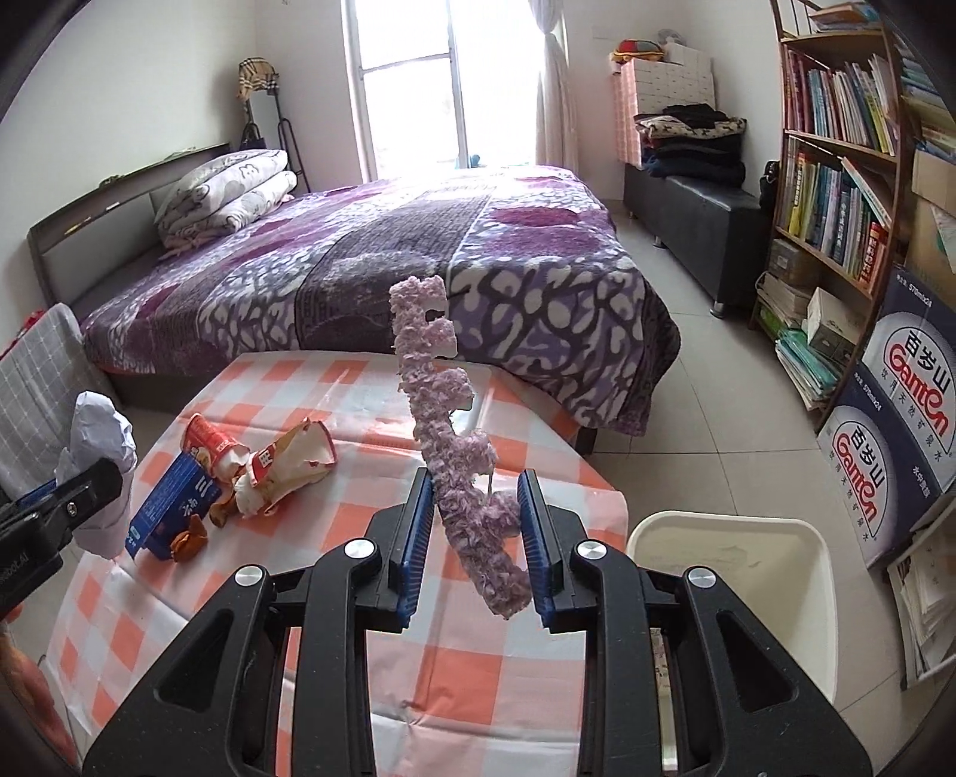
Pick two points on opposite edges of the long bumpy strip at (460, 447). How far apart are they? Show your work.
Real size ~ 2.3 cm
Endpoints: (424, 459), (488, 438)
Size in pixels = sqrt((488 - 424)**2 + (459 - 438)**2) = 67 px
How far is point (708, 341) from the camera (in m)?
0.928
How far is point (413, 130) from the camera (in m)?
2.076
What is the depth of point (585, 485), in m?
0.340
